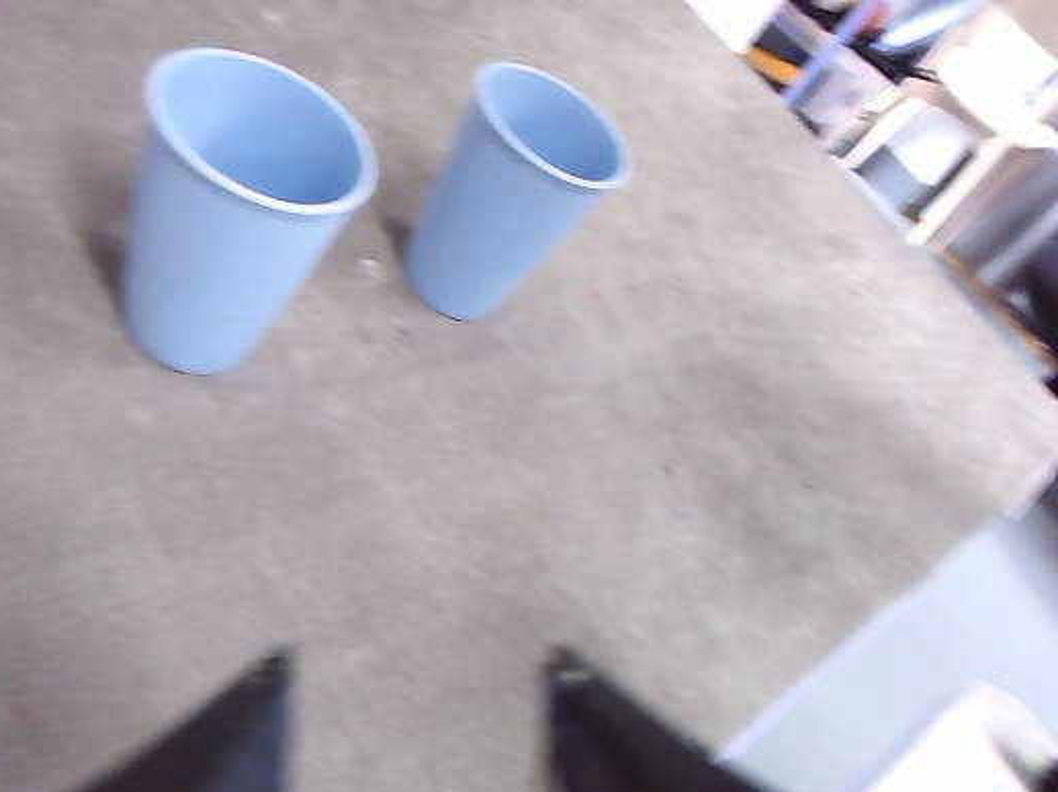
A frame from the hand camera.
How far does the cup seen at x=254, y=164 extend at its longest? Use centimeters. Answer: 11.9
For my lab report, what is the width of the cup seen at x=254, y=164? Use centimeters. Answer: 7.6
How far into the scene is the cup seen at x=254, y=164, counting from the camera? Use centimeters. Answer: 38.1
